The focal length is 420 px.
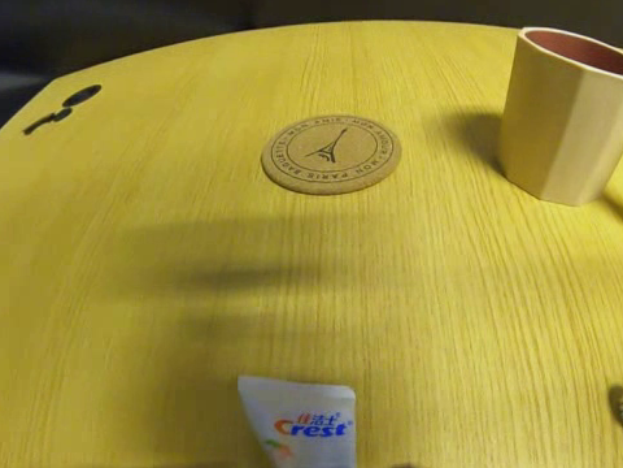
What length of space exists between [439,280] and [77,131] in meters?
0.390

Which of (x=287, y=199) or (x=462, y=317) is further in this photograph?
(x=287, y=199)

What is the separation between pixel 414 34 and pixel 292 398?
47.0cm

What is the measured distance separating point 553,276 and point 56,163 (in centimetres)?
41.1

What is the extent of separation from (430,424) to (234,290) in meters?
0.120

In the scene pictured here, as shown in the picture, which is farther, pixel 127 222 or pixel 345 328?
pixel 127 222

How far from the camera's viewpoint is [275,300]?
0.657 ft

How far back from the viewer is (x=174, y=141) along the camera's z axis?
0.322 metres

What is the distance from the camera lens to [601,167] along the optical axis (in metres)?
0.197

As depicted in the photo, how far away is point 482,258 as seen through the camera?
8.01 inches

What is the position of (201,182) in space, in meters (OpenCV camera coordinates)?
(-0.074, -0.041, 0.275)

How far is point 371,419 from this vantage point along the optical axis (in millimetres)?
152

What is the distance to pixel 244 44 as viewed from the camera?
0.469 meters

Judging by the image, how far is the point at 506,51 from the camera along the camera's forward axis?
39.2 cm

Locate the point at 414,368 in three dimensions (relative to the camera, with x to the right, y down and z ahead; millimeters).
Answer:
(45, 65, 166)

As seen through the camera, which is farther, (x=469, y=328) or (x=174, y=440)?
(x=469, y=328)

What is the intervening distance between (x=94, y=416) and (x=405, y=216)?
0.204m

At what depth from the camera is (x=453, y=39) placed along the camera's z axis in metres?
0.421

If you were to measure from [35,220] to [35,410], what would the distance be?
18.1cm

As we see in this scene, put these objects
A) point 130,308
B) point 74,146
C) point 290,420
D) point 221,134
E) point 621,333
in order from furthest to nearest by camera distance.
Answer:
point 74,146, point 221,134, point 130,308, point 621,333, point 290,420

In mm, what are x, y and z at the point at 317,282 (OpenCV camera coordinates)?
(3, 27, 205)

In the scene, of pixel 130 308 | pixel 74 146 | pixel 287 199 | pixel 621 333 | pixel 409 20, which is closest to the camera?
pixel 621 333

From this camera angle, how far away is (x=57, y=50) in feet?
1.618
